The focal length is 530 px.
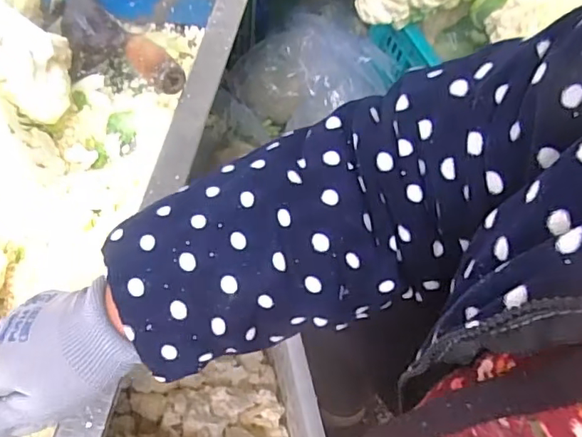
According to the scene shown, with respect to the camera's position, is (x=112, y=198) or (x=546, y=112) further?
(x=112, y=198)

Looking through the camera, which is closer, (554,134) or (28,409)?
(554,134)

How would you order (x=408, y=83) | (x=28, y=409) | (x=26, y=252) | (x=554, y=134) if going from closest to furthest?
(x=554, y=134) < (x=28, y=409) < (x=408, y=83) < (x=26, y=252)

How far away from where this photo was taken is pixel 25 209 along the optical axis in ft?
1.369

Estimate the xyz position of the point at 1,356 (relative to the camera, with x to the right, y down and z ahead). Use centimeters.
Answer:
(-16.1, 7.8, 27.2)

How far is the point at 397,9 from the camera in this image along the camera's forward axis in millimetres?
730

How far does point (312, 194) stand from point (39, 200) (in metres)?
0.261

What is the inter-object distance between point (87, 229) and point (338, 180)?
0.799 feet

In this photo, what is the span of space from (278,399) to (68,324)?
36.1cm

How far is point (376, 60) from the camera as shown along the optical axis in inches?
28.47

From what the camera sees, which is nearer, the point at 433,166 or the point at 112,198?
the point at 433,166

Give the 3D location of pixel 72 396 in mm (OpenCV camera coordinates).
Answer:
(-119, 97, 274)

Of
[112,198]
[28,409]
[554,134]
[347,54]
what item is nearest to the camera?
[554,134]

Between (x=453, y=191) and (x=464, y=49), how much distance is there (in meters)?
0.611

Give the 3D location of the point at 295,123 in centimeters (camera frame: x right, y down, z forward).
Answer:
(0.2, -16.1, 90.8)

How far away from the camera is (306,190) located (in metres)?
0.297

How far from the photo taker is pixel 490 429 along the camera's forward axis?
0.205m

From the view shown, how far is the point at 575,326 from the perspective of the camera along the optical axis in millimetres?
174

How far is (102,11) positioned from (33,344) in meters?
0.464

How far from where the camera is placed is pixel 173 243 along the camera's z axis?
27.8cm

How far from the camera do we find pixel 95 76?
511 mm

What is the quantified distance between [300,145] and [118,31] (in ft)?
1.098

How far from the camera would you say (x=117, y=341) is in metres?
0.275
